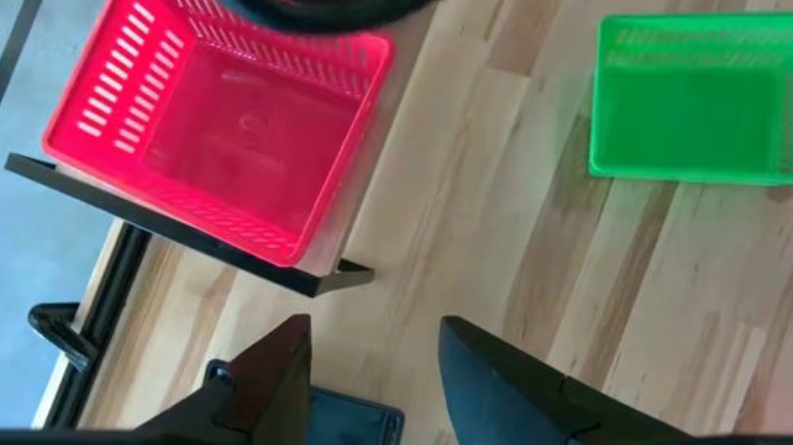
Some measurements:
**Across the image, toward the green basket at column 698, row 111, which way does the red basket at column 215, row 111 need to go? Left or right?
A) right
B) left**
A

**Would the fingertips go beyond being level with the green basket at column 698, row 111 if the gripper moved 40 cm the way it points?
A) Yes
B) No**
A

**In the photo, which way is toward the green basket at column 698, row 111 for the gripper, vertically speaking?
A) up
B) down**
A

